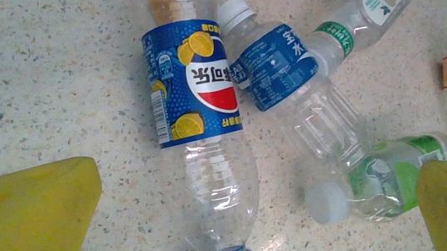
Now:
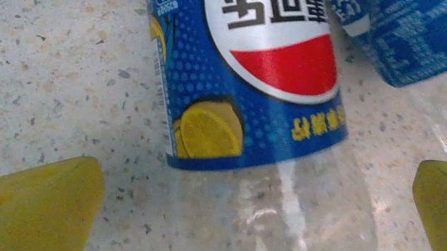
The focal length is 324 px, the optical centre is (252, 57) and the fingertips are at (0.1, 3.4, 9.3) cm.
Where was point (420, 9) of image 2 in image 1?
[268, 75]
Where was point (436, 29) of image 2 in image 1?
[275, 83]
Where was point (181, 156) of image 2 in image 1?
[175, 139]
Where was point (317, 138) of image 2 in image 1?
[231, 126]
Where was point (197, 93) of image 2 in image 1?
[183, 110]
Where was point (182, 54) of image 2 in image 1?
[175, 95]
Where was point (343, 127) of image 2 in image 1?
[241, 124]
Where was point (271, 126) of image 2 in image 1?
[214, 121]
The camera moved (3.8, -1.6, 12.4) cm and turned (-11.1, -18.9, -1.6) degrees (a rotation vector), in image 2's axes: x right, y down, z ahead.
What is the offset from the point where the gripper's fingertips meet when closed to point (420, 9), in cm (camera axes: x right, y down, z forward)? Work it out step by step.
In image 1: (268, 75)
Lens distortion: small
Corrected for the turn = (268, 75) rotated by (11.1, 18.9, 1.6) degrees = (382, 12)
Shift in x = 382 - 420 = -38 px
Pixels from centre = 382 - 252 = 130 px
Depth = (focal length * move right - pixels from centre * move ahead) / shift = (324 * 3.8 - 130 * 12.4) / (-38) = (1231.2 - 1612) / (-38) = -380.8 / (-38) = 10.0 cm
Right of the camera = (x - centre x) * depth / focal length = (420 - 252) * 10.0 / 324 = 5.2 cm
Down from the camera = (y - centre y) * depth / focal length = (9 - 57) * 10.0 / 324 = -1.5 cm
Offset = (right, down, depth) - fingertips = (5.2, -1.5, 10.0) - (0.1, 3.4, 9.3) = (5.1, -4.9, 0.7) cm
Would closing now pinch that exact spot? no
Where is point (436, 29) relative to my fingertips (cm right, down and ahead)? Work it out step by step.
In image 1: (275, 83)
Lens distortion: too large to triangulate
Depth ≈ 9.6 cm
Right of the camera = (x - centre x) * depth / focal length = (436 - 252) * 9.6 / 324 = 5.5 cm
Down from the camera = (y - centre y) * depth / focal length = (29 - 57) * 9.6 / 324 = -0.8 cm
Offset = (right, down, depth) - fingertips = (5.5, -0.8, 9.6) - (0.1, 3.4, 9.3) = (5.4, -4.2, 0.3) cm
Would closing now pinch that exact spot? no
